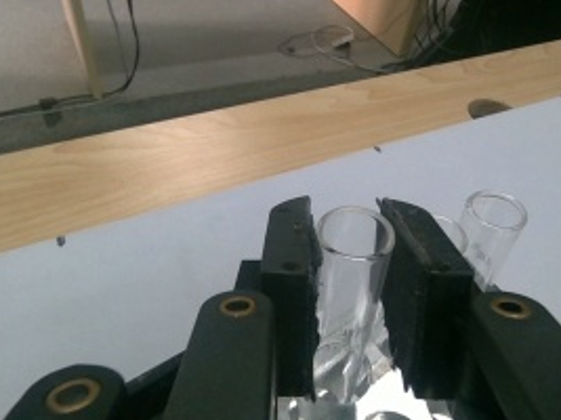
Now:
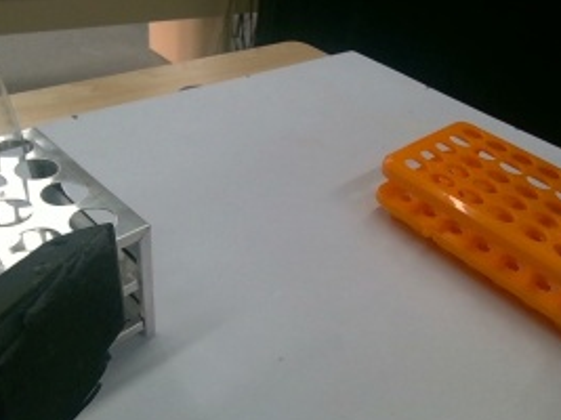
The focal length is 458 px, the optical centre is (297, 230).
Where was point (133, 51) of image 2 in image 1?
[313, 0]
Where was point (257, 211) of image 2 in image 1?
out of view
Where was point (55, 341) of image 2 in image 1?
on the gripper
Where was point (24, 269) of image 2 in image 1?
on the gripper
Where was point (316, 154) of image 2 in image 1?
out of view
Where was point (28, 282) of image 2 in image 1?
on the gripper
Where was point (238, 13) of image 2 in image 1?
out of view
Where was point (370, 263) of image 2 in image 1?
out of view
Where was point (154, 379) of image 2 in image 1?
out of view
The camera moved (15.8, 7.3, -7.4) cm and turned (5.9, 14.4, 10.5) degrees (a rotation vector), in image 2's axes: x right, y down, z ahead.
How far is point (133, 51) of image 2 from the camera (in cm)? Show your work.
In image 1: (313, 0)
Lens distortion: small
Without the rotation = (313, 0) rotated by (-5.9, -14.4, -10.5) degrees = (161, 61)
Shift in x = 161 − 133 = 28 px
Pixels from centre = 161 − 297 = -136 px
Depth = (focal length × move right − pixels from centre × move ahead) / shift = (458 × 15.8 − (-136) × (-7.4)) / 28 = (7236.4 − 1006.4) / 28 = 6230 / 28 = 222.5 cm
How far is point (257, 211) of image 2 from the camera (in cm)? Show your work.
In image 1: out of view, so can't triangulate
Depth ≈ 33.4 cm
